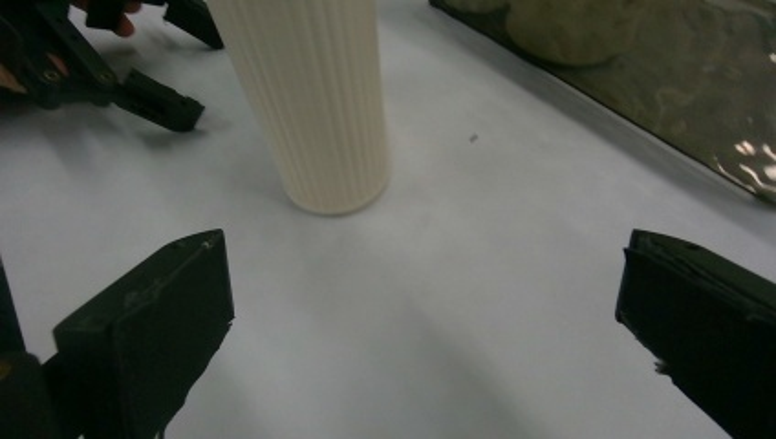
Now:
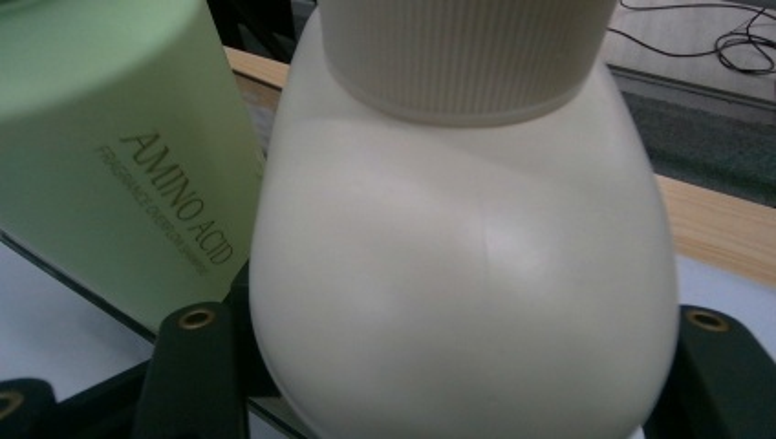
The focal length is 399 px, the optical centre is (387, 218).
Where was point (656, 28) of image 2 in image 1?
out of view
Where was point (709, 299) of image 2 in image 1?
out of view
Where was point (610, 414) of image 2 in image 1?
out of view
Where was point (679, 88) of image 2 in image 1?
out of view
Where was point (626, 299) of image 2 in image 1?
out of view
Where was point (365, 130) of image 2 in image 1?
out of view
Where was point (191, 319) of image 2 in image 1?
on the gripper
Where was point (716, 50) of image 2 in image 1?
out of view
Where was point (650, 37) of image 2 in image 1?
out of view
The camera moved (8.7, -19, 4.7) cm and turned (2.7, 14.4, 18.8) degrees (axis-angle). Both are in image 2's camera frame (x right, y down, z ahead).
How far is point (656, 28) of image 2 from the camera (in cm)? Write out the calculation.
Same point in image 1: out of view, so can't triangulate
Estimated depth ≈ 150.2 cm
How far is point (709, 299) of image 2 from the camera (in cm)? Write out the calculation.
Same point in image 1: out of view, so can't triangulate
Estimated depth ≈ 24.1 cm
